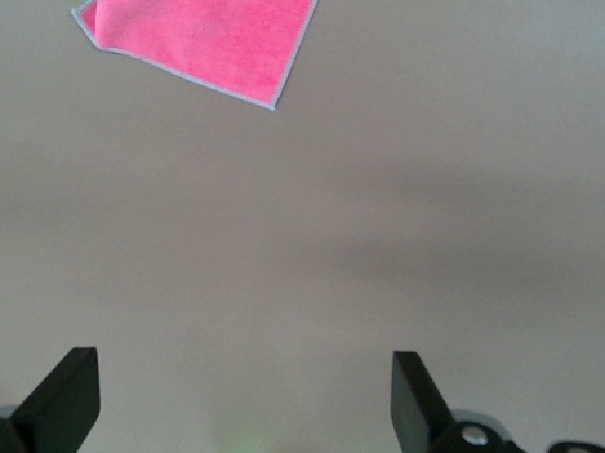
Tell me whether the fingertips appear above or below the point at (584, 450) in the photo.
Above.

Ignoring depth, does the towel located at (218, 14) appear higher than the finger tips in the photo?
Yes.

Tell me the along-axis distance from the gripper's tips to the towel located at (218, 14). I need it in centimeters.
Around 35.4cm.

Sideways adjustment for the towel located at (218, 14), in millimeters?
Left by 50mm.

